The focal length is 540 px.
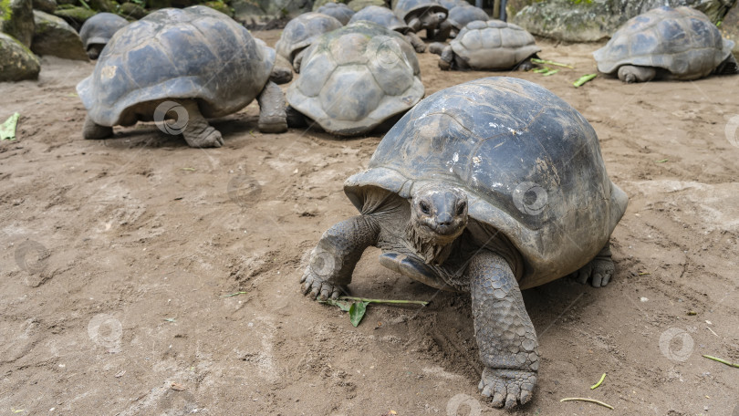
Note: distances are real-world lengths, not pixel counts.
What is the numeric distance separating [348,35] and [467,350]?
4086 mm

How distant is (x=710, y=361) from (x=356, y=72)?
3957 mm

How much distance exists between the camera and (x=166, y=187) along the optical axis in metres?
4.37

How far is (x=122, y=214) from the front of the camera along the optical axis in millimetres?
3889

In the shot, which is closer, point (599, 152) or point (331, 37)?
point (599, 152)

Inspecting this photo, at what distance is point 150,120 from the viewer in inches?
215

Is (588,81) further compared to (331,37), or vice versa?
(588,81)

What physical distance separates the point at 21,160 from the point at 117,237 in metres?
2.17

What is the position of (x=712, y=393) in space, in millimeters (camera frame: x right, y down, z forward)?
(1360, 737, 2145)

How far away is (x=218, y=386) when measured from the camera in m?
2.24

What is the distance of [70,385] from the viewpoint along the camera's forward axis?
225cm

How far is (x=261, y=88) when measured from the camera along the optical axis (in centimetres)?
574

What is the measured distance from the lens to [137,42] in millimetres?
5117

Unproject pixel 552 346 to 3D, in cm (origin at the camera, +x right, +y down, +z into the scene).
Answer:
(83, 63, 246)

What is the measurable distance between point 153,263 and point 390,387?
1762 millimetres

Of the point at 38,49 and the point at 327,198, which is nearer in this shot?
the point at 327,198

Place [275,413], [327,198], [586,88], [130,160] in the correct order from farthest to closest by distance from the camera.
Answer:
[586,88] → [130,160] → [327,198] → [275,413]

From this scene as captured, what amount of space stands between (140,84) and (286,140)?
1450 mm

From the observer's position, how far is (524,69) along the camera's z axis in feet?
28.4

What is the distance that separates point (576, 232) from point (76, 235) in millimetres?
3102

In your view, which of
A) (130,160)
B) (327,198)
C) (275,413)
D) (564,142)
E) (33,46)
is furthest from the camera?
(33,46)

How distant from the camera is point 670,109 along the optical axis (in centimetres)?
592

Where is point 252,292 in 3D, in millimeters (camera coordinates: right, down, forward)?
(-637, 458, 2936)
